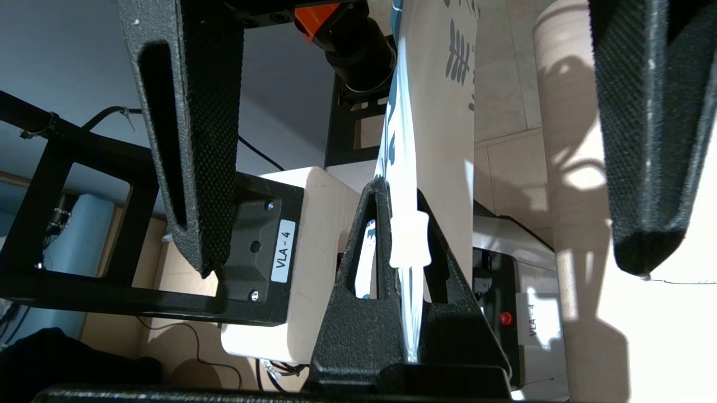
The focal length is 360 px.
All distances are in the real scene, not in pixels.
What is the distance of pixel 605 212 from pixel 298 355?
24.3 cm

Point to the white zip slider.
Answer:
(410, 240)

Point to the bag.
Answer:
(437, 112)

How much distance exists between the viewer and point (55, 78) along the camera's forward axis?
0.833m

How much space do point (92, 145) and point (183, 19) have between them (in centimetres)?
15.4

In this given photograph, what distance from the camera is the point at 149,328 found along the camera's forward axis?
171.4 cm

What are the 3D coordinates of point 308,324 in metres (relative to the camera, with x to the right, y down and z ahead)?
(-0.034, 0.082, 0.239)

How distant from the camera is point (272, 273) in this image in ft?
0.737

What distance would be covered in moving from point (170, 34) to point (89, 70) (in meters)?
0.983

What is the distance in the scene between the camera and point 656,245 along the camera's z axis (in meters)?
0.068

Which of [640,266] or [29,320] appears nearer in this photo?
[640,266]

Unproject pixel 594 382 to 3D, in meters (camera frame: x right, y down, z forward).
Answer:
(0.159, 0.124, 0.243)

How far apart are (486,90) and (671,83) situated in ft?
3.867

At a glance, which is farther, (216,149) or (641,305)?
(641,305)

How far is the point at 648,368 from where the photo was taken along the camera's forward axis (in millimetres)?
228

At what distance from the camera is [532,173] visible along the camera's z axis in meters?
0.967

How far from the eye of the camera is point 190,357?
4.844 feet

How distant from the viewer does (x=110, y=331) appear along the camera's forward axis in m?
1.528

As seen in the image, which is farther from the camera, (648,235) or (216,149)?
(216,149)
